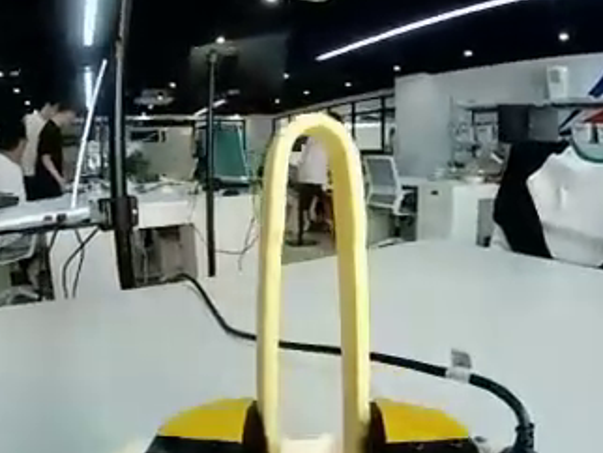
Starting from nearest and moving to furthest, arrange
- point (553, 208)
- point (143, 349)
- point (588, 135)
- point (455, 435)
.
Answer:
1. point (455, 435)
2. point (143, 349)
3. point (553, 208)
4. point (588, 135)

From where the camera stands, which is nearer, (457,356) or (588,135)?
(457,356)

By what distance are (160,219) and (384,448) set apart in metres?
2.032

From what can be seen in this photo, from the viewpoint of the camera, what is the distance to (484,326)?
1.340 ft

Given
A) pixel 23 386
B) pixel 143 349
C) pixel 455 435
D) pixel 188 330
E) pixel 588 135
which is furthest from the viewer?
pixel 588 135

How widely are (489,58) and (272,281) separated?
19.225 ft

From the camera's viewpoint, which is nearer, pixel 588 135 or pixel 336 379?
pixel 336 379

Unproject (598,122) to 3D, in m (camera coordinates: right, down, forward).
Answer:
(3.393, -1.196, 3.473)

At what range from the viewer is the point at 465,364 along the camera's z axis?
210 millimetres

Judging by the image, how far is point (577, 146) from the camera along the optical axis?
2.402 ft

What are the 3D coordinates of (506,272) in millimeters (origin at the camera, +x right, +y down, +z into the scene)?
(354, 80, 615)

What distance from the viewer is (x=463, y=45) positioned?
4.686 meters

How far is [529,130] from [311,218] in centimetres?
270.2

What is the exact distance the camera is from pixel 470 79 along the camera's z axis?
197.29 inches

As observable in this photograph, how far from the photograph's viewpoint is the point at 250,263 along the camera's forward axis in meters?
1.950

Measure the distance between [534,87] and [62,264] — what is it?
5.329 meters

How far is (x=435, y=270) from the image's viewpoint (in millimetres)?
651

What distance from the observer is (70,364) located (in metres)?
0.323

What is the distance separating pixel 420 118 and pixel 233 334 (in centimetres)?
571.2

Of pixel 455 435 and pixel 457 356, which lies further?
pixel 457 356

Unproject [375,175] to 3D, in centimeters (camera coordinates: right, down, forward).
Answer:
(70.7, -49.5, 372.3)

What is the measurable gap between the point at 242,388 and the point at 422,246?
0.632 metres

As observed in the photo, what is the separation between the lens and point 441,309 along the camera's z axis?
47.0cm
